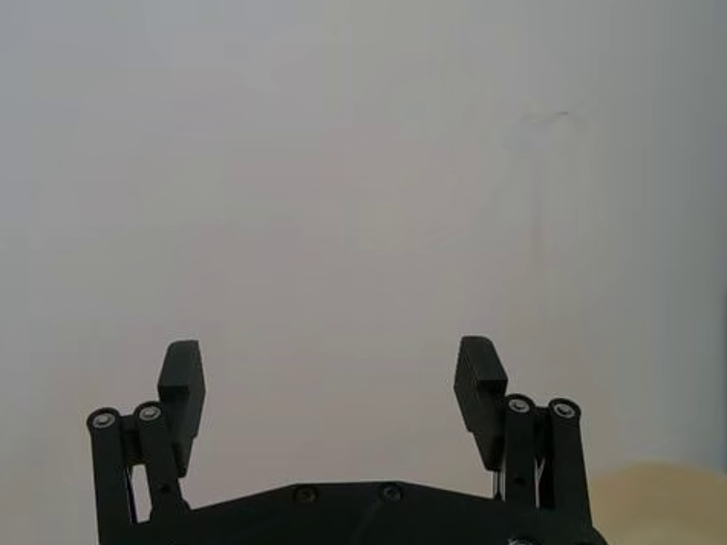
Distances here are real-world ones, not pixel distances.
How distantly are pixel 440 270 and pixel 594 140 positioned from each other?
0.27m

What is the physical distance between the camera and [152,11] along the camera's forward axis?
1.209 ft

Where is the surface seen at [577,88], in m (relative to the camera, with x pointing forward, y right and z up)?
(0.648, 0.221, 0.191)

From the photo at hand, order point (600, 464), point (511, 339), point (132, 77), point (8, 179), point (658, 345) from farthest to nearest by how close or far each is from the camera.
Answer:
1. point (658, 345)
2. point (600, 464)
3. point (511, 339)
4. point (132, 77)
5. point (8, 179)

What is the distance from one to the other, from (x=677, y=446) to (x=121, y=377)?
28.18 inches

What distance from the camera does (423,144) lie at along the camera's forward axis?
51.7 cm

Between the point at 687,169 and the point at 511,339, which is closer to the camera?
the point at 511,339

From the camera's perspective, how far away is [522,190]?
596 millimetres

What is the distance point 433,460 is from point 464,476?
0.148 feet

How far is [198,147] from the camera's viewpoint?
0.39 m

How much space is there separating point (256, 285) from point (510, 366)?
11.33 inches

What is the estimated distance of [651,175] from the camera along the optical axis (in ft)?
2.42

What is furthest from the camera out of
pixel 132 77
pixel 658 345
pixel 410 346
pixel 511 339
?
pixel 658 345

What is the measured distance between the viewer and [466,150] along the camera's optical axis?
1.799ft

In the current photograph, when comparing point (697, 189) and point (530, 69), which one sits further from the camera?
point (697, 189)

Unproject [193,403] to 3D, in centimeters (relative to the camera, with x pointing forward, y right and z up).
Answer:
(15.6, -4.5, -3.5)

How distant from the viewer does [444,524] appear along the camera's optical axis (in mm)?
105

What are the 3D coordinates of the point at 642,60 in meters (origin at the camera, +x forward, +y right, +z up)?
(0.722, 0.318, 0.243)

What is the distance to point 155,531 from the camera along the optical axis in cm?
10.1

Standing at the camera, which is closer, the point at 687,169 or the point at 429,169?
the point at 429,169

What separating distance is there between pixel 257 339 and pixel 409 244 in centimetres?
15.9

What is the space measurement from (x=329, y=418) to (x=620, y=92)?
19.71 inches

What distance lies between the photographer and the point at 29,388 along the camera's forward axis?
1.079 ft
